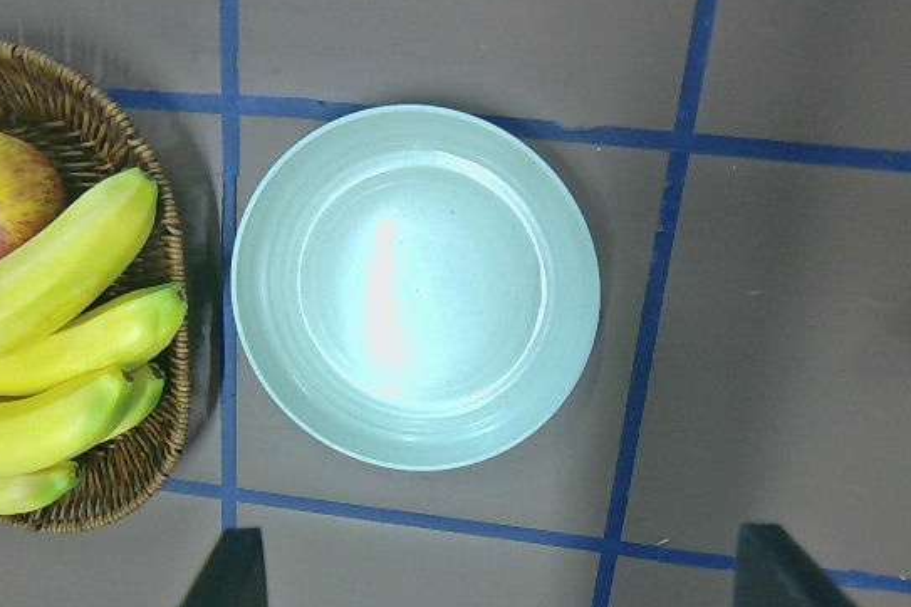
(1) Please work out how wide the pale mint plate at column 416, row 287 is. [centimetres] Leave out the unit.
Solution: 19.5
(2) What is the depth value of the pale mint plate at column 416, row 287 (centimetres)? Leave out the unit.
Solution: 43.0
